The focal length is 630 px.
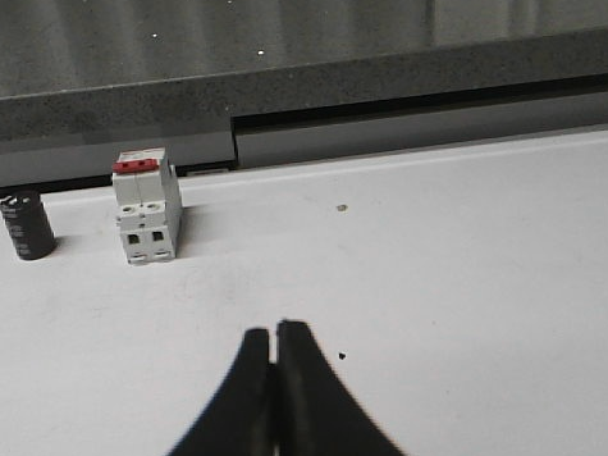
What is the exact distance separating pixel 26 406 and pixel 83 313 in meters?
0.080

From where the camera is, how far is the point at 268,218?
0.501 m

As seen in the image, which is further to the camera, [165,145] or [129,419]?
[165,145]

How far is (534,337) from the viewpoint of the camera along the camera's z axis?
36.7 cm

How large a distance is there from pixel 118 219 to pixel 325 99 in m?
0.206

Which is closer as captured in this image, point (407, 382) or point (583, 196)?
point (407, 382)

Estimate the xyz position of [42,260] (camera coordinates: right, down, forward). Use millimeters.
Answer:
(-199, 25, 475)

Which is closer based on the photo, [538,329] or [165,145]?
[538,329]

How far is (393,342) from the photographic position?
372 mm

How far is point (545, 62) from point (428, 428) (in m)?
0.354

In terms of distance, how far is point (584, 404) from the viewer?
0.325 metres

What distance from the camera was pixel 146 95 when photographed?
0.520 meters

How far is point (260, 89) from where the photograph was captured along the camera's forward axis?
0.526m

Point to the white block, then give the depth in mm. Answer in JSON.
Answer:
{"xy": [150, 208], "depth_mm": 448}

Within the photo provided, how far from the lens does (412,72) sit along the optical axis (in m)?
0.532

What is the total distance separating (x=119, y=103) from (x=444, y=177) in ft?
0.918

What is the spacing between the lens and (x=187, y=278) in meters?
0.442

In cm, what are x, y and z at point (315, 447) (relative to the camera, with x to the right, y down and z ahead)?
(0.1, 2.6, 7.6)
